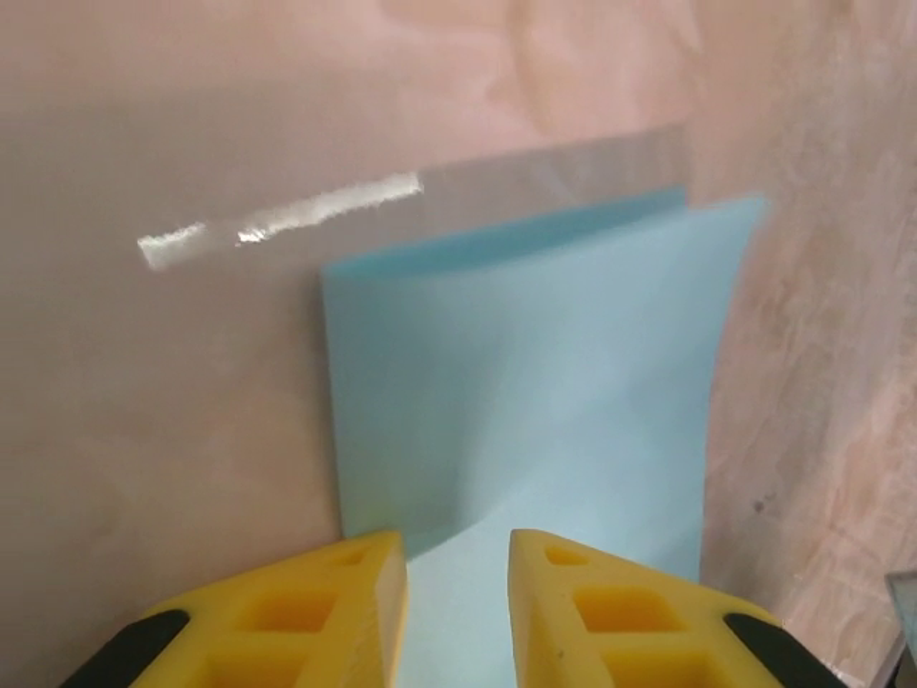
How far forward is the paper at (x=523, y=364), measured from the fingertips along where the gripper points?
Roughly 2.2 cm.
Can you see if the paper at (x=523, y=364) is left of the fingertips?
No.
